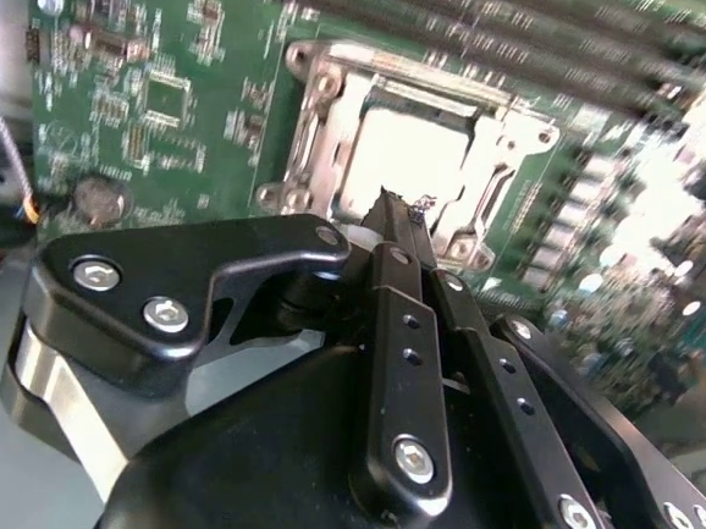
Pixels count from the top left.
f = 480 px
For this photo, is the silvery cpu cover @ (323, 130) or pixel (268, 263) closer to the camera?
pixel (268, 263)
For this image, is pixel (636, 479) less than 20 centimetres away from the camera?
yes
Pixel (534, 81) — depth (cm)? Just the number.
16.7
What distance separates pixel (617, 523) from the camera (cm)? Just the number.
8.5
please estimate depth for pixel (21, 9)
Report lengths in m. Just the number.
0.181
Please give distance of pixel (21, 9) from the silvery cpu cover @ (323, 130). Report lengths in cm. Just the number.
12.4
